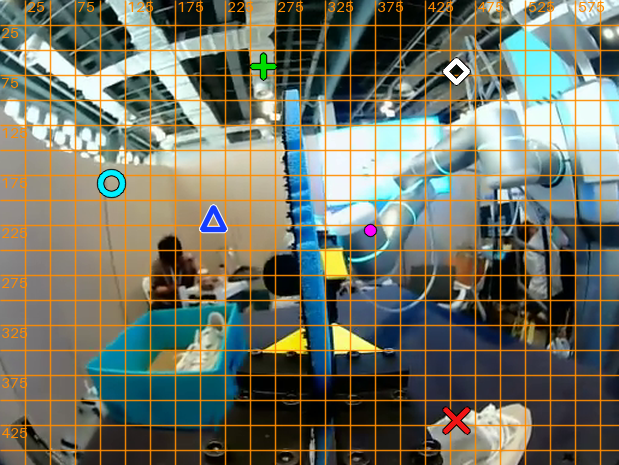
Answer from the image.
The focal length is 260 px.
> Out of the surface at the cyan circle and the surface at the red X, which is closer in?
surface at the red X
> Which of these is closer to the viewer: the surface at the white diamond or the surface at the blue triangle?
surface at the blue triangle
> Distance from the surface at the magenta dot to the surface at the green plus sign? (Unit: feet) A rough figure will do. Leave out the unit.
18
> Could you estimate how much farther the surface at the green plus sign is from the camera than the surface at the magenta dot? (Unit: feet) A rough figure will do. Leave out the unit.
13
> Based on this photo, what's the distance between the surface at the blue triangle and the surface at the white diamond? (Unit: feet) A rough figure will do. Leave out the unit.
23
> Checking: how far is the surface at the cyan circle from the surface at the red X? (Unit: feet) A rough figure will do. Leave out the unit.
9
